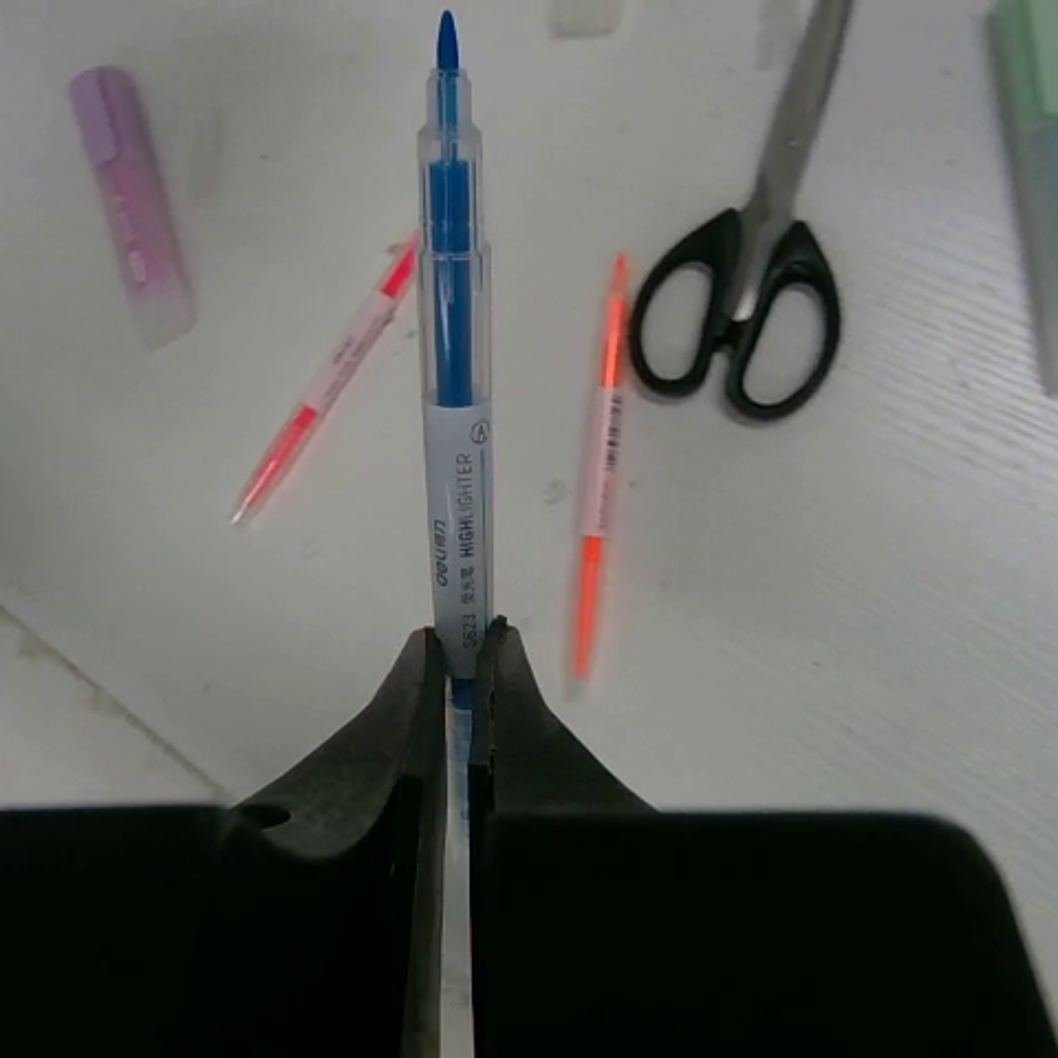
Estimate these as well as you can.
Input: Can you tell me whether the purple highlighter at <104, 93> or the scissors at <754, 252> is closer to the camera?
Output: scissors
